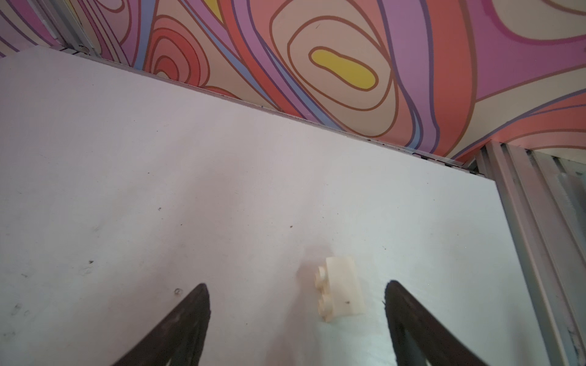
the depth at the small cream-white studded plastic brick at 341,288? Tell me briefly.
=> 5.0 in.
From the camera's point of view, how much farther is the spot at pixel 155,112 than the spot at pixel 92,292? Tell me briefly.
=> That's about 4.7 in.
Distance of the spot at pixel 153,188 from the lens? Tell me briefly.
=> Approximately 7.7 in.
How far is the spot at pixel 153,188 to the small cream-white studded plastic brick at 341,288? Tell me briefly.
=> The distance is about 7.3 in.
